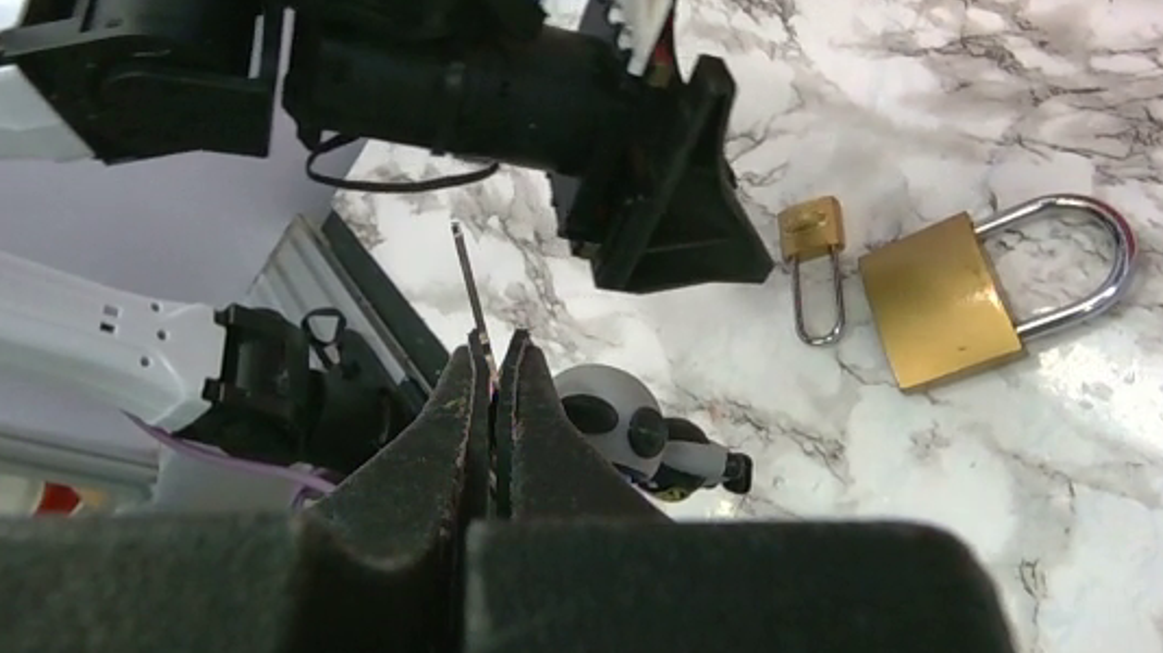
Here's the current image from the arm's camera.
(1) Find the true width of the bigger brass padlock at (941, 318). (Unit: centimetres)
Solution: 5.6
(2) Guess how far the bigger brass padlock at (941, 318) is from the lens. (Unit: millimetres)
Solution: 348
